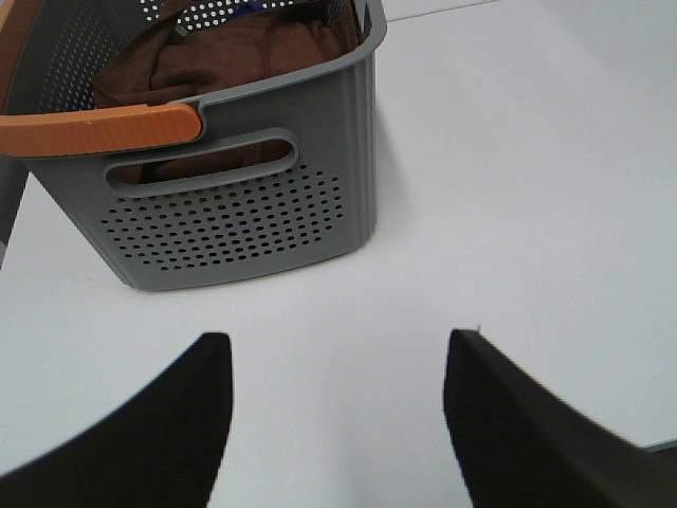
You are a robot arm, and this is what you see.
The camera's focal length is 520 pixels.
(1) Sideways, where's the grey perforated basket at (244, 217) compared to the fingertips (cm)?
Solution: left by 6.2 centimetres
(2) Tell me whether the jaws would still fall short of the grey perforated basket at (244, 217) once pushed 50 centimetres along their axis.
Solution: no
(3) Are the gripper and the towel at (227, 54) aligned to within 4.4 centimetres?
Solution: no
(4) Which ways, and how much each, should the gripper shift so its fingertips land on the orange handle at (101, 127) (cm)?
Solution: left by 12.7 centimetres; up by 2.3 centimetres; forward by 19.1 centimetres
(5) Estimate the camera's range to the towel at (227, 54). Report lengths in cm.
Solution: ~44.5 centimetres
